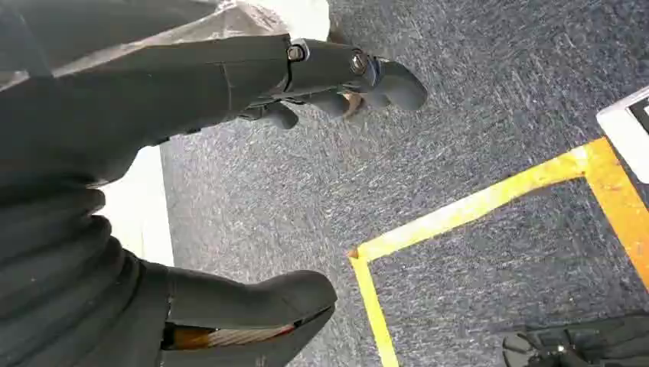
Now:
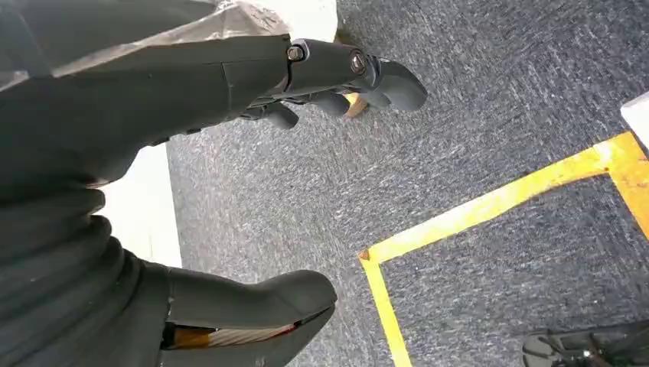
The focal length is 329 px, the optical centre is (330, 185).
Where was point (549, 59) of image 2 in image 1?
[531, 66]
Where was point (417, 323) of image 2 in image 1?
[403, 320]
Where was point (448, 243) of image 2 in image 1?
[433, 242]
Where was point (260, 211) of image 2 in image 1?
[252, 209]
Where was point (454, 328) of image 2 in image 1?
[439, 325]
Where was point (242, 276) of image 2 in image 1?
[233, 274]
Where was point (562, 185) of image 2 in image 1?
[542, 187]
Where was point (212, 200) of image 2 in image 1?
[204, 198]
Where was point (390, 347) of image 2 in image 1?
[377, 344]
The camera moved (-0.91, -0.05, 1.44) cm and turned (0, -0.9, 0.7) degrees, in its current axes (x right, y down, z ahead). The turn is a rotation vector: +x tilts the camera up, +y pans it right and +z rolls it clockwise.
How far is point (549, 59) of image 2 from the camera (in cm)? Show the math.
In image 1: (531, 66)
Lens distortion: small
Without the rotation = (531, 66) rotated by (0, 0.9, -0.7) degrees = (537, 62)
Disparity in x = 537 - 549 = -12 px
Pixels from centre = 537 - 330 = 207 px
Depth = (focal length * move right - pixels from centre * move ahead) / disparity = (329 * (-0.91) - 207 * 1.44) / (-12) = (-299.39 - 298.08) / (-12) = -597.47 / (-12) = 49.8 cm
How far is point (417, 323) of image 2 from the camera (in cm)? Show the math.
In image 1: (403, 320)
Lens distortion: small
Without the rotation = (403, 320) rotated by (0, 0.9, -0.7) degrees = (410, 320)
Disparity in x = 410 - 417 = -7 px, too small to triangulate
Depth: about 63.5 cm
